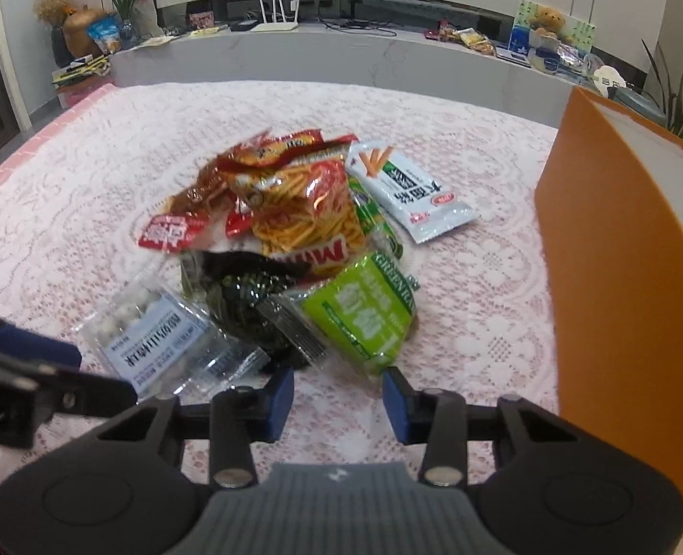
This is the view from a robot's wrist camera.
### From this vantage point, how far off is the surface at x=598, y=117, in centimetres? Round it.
17 cm or so.

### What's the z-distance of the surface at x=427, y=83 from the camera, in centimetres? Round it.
Approximately 127 cm.

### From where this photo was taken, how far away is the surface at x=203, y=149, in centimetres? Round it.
33 cm or so.

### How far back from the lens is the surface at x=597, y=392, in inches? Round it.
About 5 in from the camera.

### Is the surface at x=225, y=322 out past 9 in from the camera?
No

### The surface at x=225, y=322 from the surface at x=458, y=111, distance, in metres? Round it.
My estimate is 0.40 m.

